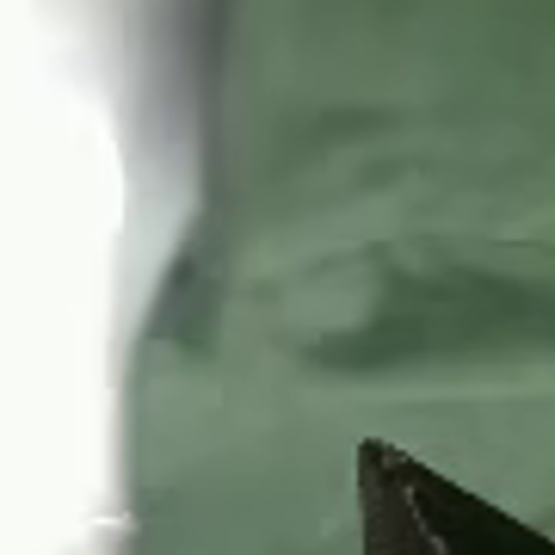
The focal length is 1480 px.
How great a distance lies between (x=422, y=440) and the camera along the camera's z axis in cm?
28.5

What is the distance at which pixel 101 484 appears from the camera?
250 millimetres

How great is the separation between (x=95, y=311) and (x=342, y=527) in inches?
3.91

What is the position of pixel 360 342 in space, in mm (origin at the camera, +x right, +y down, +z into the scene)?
(14, 11, 252)

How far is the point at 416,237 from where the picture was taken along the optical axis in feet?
0.779

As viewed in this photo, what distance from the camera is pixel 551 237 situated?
25.4 centimetres

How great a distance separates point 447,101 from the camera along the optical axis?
0.711 ft

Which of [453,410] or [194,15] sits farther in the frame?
[453,410]

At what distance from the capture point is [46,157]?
0.630 feet

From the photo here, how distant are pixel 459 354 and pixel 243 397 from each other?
0.141ft

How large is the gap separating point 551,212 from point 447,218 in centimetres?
2.2

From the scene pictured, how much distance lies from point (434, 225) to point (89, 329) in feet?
0.190

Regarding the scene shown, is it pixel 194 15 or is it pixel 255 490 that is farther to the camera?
pixel 255 490

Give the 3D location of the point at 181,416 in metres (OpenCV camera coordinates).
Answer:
(-0.016, 0.023, 0.246)

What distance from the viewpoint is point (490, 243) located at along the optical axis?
0.812 ft

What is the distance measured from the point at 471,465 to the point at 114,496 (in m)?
0.080

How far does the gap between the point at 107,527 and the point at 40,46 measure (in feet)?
0.363

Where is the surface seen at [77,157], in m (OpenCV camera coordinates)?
(-0.026, -0.016, 0.194)

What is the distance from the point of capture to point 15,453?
9.20 inches

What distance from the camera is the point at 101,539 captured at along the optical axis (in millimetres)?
264
